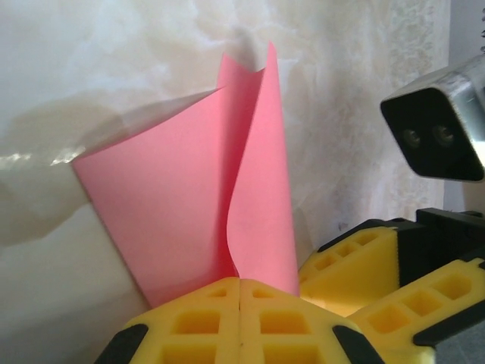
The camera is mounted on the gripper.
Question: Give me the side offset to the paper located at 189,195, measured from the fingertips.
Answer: 15 mm to the left

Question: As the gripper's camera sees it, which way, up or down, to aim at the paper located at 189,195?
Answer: up

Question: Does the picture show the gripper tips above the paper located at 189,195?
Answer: no

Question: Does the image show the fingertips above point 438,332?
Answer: yes

